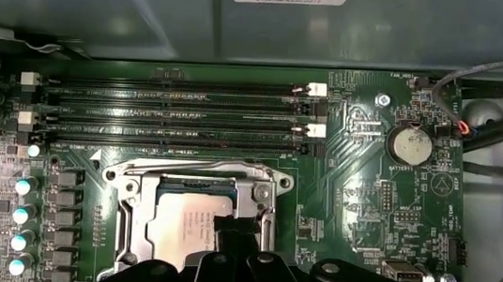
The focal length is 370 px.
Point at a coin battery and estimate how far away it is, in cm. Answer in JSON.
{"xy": [409, 145], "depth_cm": 19.4}
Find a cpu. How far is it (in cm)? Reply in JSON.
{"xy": [180, 219], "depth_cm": 19.1}
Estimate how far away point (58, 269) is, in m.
0.193
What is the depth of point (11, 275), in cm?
19.8
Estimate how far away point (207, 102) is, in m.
0.201
